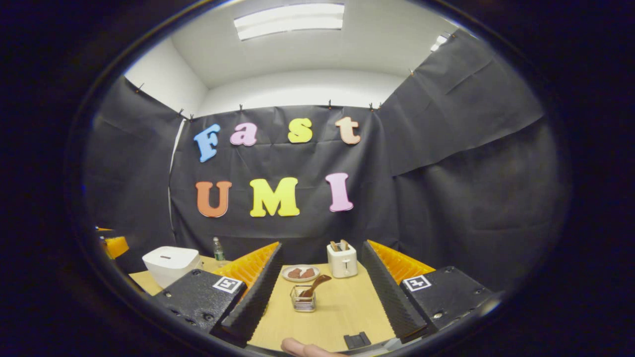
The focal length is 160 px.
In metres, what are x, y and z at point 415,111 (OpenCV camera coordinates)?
(0.688, -0.566, 0.868)

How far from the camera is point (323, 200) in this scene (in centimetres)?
118.8

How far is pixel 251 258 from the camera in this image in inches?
4.49

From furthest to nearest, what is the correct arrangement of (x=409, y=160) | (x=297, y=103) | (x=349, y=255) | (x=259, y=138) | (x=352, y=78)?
1. (x=352, y=78)
2. (x=297, y=103)
3. (x=259, y=138)
4. (x=409, y=160)
5. (x=349, y=255)

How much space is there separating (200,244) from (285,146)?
1.204 meters

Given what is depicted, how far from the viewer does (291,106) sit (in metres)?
1.350

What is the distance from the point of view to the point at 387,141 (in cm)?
128.9

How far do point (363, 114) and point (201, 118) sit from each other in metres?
1.690

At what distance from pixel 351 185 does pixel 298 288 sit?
3.010ft

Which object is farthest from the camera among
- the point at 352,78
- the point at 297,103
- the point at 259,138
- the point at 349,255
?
the point at 352,78

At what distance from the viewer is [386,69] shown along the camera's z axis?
1.757 meters

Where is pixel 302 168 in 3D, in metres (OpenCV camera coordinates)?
(-0.134, -0.118, 1.254)

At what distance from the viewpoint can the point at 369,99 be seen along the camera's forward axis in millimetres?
1522

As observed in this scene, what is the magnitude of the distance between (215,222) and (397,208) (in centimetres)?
145.3

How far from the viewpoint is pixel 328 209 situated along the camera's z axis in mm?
1176

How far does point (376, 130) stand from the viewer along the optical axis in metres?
1.351

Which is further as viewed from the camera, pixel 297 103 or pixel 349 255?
pixel 297 103

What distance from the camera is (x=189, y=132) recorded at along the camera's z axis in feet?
3.677

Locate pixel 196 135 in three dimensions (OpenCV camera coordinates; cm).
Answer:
(-120.0, -51.0, 114.5)

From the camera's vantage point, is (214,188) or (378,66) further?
(378,66)

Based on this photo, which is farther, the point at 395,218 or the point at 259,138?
the point at 259,138

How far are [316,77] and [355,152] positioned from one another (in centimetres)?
143.3

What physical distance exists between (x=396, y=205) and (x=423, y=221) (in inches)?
12.83
